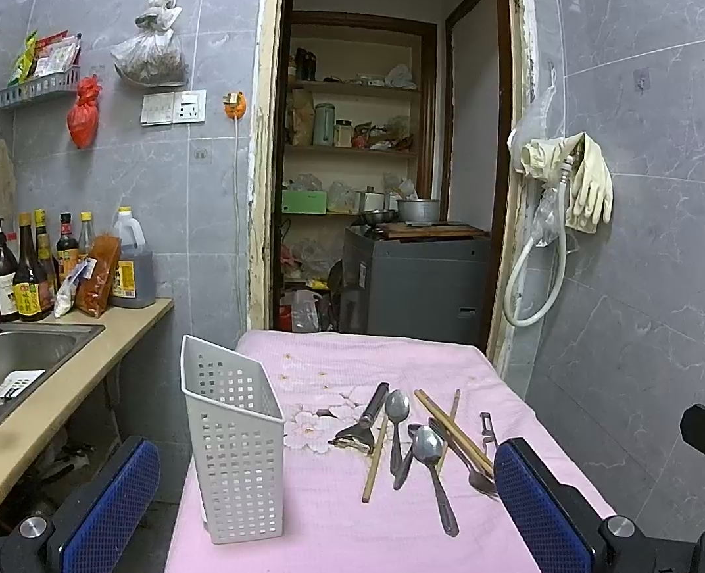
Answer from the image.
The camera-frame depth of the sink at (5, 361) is 27 inches.
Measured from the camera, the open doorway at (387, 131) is 88 inches away.
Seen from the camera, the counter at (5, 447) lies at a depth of 13 inches.
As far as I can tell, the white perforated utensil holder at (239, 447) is 11 inches from the camera.
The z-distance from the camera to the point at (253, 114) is 36 inches.
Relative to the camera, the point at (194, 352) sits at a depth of 14 inches.
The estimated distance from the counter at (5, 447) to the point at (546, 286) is 50 inches.
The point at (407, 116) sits 89 inches from the camera.
